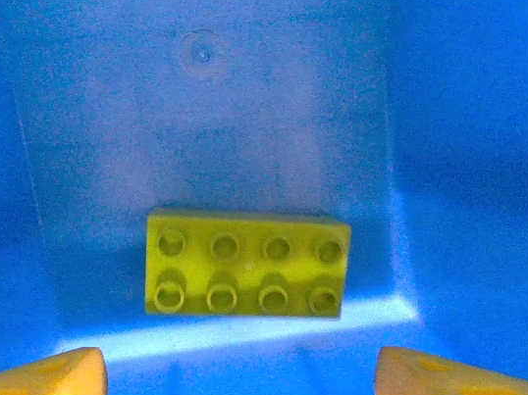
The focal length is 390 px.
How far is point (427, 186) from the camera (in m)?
0.12
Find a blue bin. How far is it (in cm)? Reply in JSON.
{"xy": [478, 132], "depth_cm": 10.2}
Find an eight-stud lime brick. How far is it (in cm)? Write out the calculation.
Position in the image: (246, 264)
Opposite edges: (145, 262), (347, 266)
Apparent span = sqrt((347 - 145)**2 + (266 - 262)**2) = 202 px
True span ~ 6.4 cm
Depth = focal length * true span / apparent span = 390 * 6.4 / 202 = 12.4 cm
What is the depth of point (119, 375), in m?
0.13
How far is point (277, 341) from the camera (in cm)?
14.3
